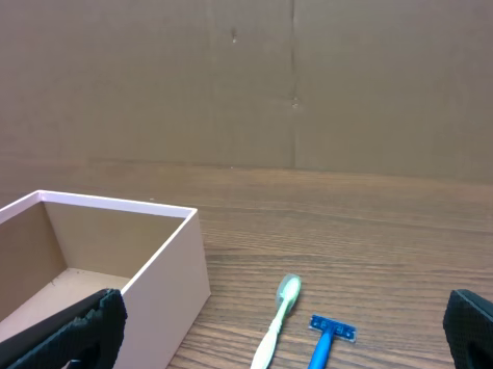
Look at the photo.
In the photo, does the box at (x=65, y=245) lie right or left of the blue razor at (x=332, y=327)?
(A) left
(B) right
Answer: (A)
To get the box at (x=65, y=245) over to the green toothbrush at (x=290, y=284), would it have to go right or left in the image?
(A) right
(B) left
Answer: (A)
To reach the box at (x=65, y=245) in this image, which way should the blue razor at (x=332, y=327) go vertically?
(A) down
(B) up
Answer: (B)
